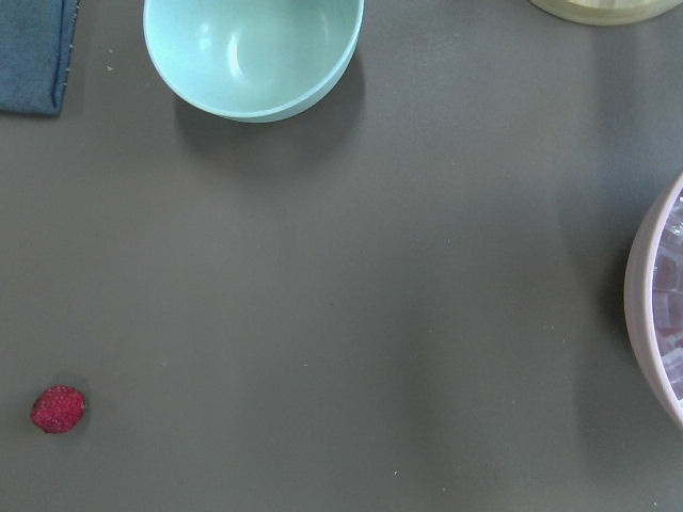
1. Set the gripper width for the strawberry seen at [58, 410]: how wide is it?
About 3.0 centimetres.
